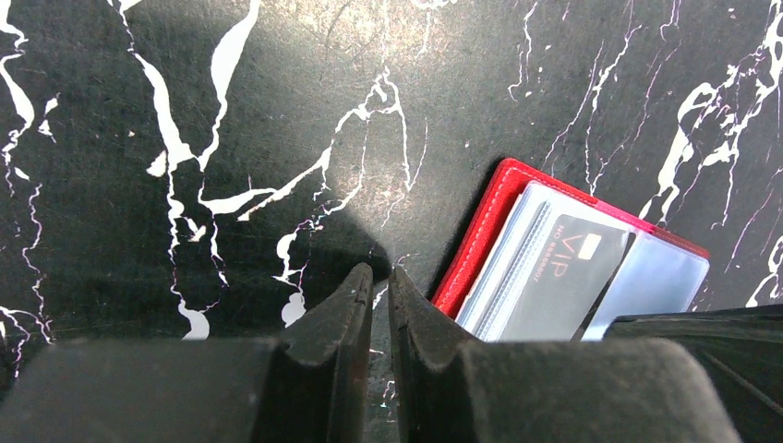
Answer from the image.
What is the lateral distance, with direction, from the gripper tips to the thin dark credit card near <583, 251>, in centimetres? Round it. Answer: 9 to the right
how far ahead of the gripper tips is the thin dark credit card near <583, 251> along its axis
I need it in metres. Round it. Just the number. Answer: 0.02
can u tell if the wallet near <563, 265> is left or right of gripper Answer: right
